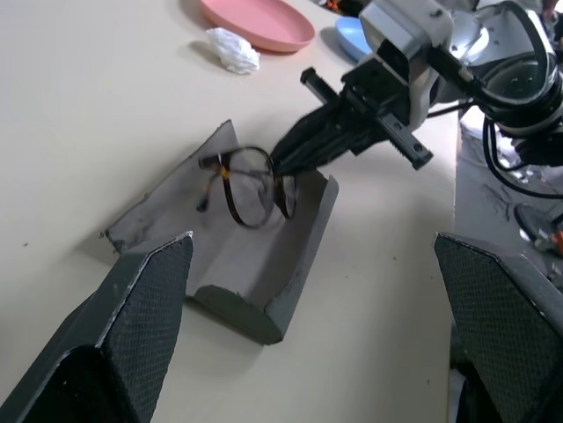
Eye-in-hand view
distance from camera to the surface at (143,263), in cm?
7.3
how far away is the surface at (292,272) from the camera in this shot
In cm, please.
22.0
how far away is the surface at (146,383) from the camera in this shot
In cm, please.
6.9
